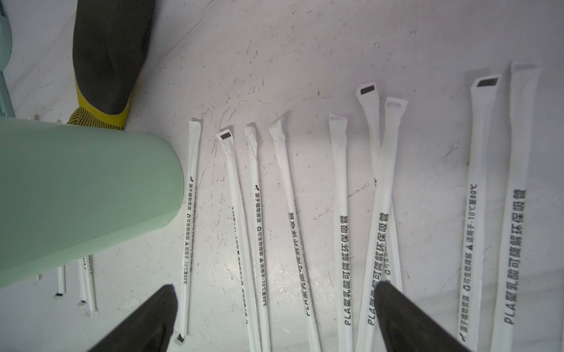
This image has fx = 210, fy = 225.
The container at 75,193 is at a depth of 0.13 meters.
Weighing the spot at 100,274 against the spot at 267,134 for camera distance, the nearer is the spot at 267,134.
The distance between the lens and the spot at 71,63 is 0.25 meters.
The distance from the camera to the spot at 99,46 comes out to 0.22 meters.
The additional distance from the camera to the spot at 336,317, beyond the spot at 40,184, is 0.08 meters.
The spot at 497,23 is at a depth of 0.15 meters.
